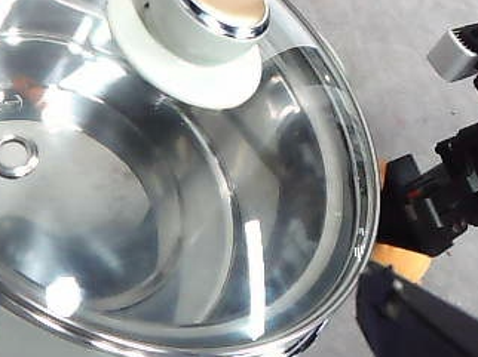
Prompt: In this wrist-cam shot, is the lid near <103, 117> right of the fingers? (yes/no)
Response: No

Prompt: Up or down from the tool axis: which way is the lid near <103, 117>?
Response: down

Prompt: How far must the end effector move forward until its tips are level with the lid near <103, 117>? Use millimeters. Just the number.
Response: 281

